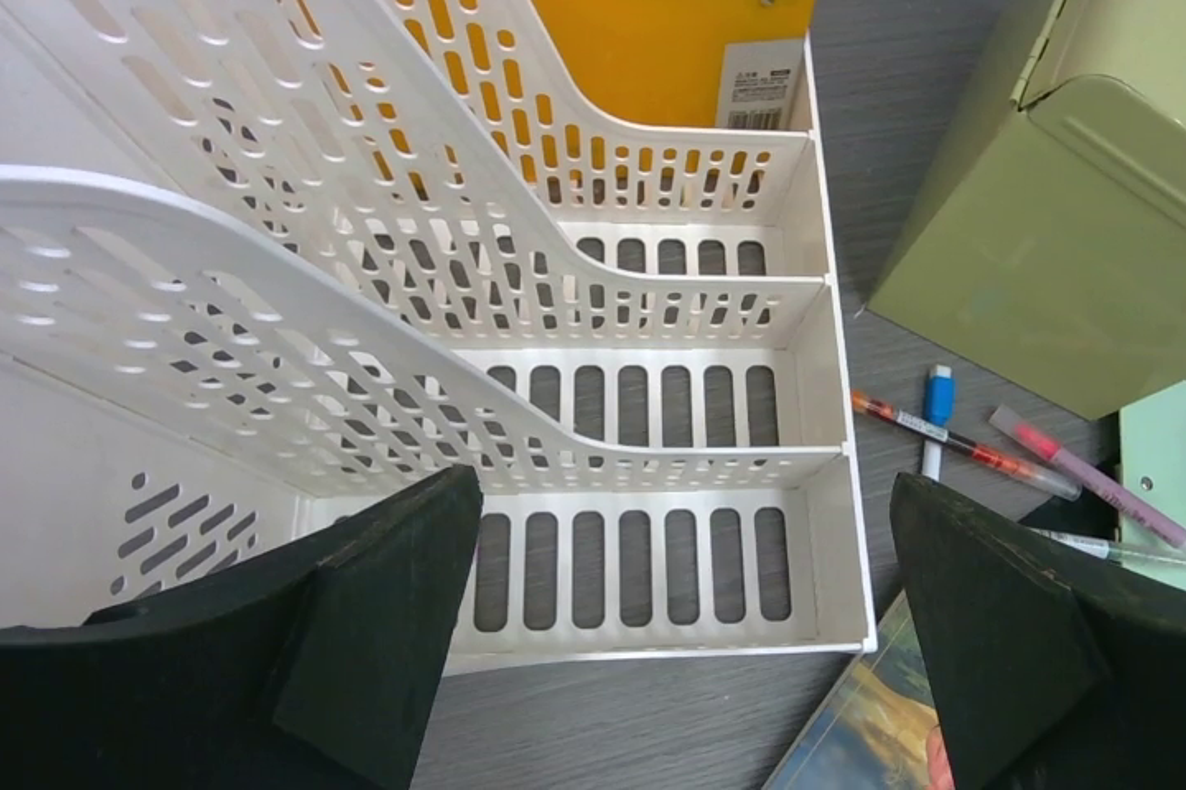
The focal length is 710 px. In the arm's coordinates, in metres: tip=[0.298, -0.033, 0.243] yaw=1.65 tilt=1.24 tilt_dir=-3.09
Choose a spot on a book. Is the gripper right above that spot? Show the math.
Book: pixel (867, 744)
Spot straight below the gripper: (644, 592)
Gap right in the image: about 0.106 m
Gap up in the image: about -0.071 m
Image right, in the arm's axes = (cos(yaw), sin(yaw)) = (cos(1.65), sin(1.65)) = (-0.079, 0.997)
Image up, in the arm's axes = (-sin(yaw), cos(yaw)) = (-0.997, -0.079)
Move = gap right * image right + gap up * image up = 0.106 * (-0.079, 0.997) + (-0.071) * (-0.997, -0.079) = (0.062, 0.111) m
Goal = tip + move = (0.298, -0.033) + (0.062, 0.111) = (0.360, 0.078) m
Length of the move = sqrt(0.062^2 + 0.111^2) = 0.127 m
Lined up (within 0.02 m)? 0.127 >= 0.02, so no
